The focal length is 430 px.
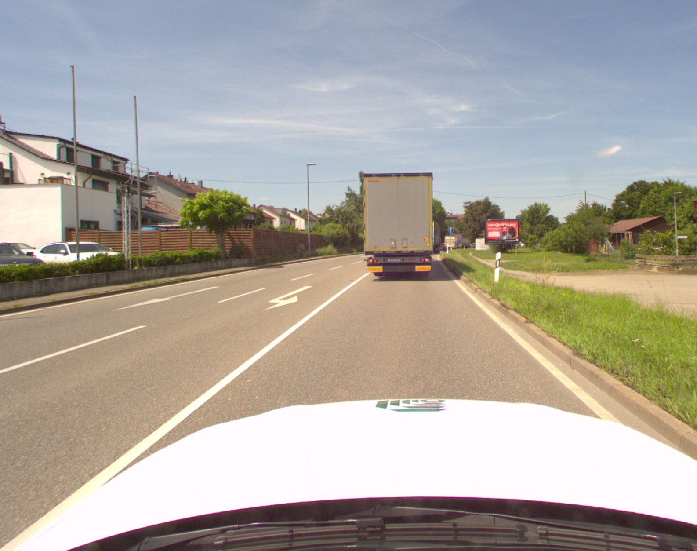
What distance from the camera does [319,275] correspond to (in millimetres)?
19054

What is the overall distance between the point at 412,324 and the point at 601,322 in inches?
119

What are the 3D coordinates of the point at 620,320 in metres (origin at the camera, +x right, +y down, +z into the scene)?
(4.30, 0.71, 6.29)

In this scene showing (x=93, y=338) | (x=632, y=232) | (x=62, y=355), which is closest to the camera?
(x=62, y=355)

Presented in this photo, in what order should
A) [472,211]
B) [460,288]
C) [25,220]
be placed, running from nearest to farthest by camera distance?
[460,288]
[25,220]
[472,211]

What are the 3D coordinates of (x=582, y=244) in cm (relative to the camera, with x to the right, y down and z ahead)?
(2464, -309, 4155)

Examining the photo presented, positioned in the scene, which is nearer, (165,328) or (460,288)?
(165,328)

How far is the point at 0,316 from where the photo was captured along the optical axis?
10.3 meters

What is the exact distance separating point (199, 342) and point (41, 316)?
5.11m

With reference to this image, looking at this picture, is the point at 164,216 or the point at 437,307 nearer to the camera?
the point at 437,307

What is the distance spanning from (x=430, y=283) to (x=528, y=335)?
8350mm

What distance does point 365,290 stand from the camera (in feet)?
42.6

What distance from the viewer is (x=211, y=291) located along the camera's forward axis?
13844 millimetres

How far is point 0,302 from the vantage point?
12097 millimetres

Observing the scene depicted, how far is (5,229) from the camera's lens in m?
28.3

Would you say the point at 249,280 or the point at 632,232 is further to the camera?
the point at 632,232

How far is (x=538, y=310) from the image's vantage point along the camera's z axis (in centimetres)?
736

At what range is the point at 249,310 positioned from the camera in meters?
9.74

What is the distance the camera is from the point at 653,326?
5.74 m

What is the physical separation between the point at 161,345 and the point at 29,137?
116 feet

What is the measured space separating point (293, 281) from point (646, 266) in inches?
804

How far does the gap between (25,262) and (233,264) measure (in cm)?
1042

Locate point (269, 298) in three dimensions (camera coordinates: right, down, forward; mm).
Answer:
(-1990, 566, 11807)
